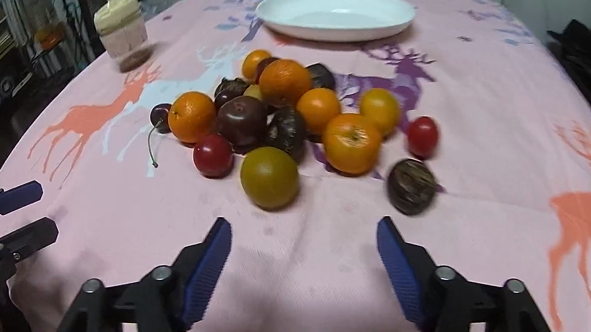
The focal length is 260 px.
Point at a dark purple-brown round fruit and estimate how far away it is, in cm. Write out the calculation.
Location: (243, 117)
Edges: (241, 96), (241, 146)
Apparent span = 146 − 96 = 50 px
Real span ≈ 3.9 cm
Distance from the camera = focal length × real span / apparent span = 260 × 3.9 / 50 = 20.3 cm
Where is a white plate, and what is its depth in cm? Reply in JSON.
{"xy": [325, 13], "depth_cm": 40.2}
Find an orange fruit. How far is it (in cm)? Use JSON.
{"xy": [193, 111], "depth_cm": 19.4}
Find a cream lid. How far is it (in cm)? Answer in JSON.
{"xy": [123, 8], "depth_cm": 26.9}
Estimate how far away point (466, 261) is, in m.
0.131
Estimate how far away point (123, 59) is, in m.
0.322
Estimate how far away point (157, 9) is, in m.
1.159
